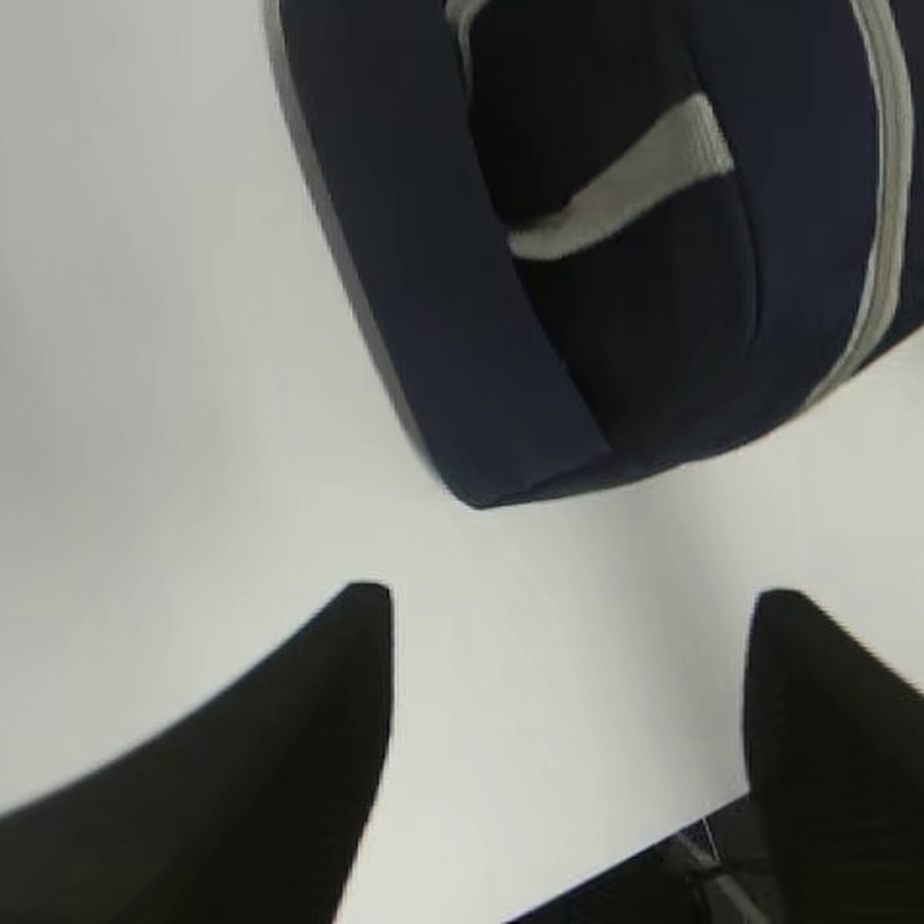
Gripper-to-zipper alignment offset, please. (Unit: meters) Tell me briefly.
Approximately 0.090 m to the right and 0.057 m up.
Forward distance along the gripper's axis, fingertips to the zipper in meters? Tell me briefly.
0.182 m from the fingertips.
